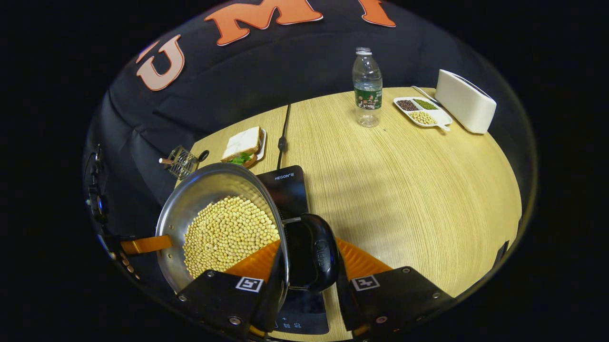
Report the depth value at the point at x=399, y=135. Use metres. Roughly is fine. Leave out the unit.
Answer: 0.30
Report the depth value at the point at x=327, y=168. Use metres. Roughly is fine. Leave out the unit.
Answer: 0.32
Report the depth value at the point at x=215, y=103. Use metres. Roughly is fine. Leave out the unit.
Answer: 0.47
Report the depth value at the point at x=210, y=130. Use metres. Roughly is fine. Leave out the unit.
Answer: 0.62
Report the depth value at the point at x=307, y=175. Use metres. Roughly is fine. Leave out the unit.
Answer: 0.32
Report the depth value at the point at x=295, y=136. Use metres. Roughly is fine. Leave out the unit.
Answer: 0.40
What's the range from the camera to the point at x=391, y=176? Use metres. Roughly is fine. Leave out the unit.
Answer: 0.26
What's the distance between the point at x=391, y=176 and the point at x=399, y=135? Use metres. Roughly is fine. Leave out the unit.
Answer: 0.13
